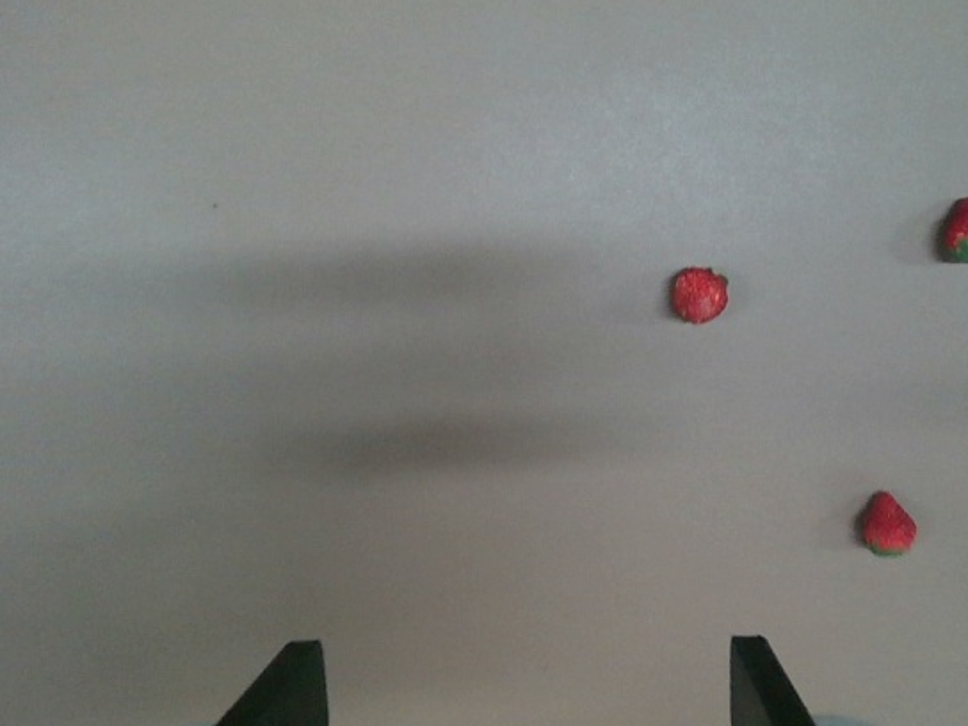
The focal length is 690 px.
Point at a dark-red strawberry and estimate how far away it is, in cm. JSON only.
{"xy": [887, 527], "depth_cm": 42.1}
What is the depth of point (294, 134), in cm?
37.2
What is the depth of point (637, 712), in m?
0.47
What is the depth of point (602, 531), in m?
0.44
